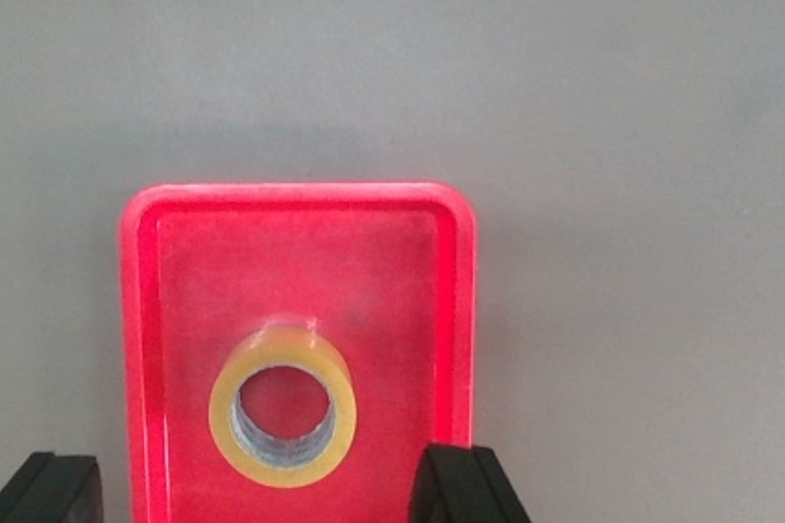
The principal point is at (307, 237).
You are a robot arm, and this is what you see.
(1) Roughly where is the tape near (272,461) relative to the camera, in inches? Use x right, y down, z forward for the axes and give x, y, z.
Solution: (-1.0, 6.6, 21.3)
